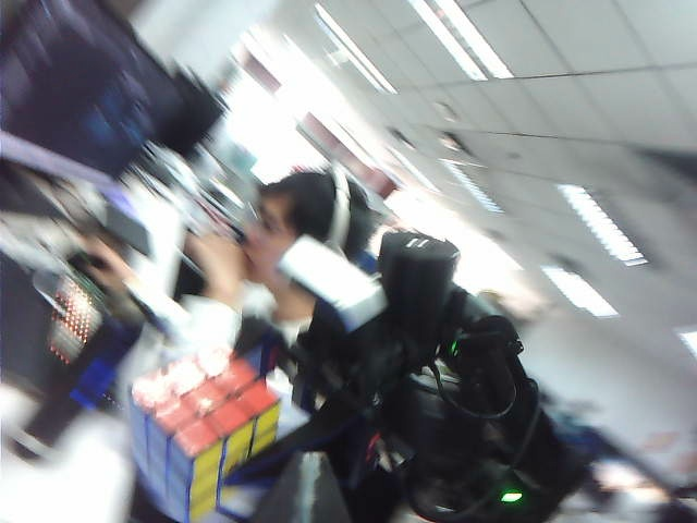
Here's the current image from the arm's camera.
Camera-to-person at [289, 234] range? Roughly is fine. 0.8 m.
Does pixel [447, 96] fall at a range of less than 1.9 m from the camera? (Y/N) N.
Report the depth value at pixel [521, 283]. Roughly is fine. 6.4 m.
distance from camera to pixel [82, 473]? Roughly is fine. 0.7 m.
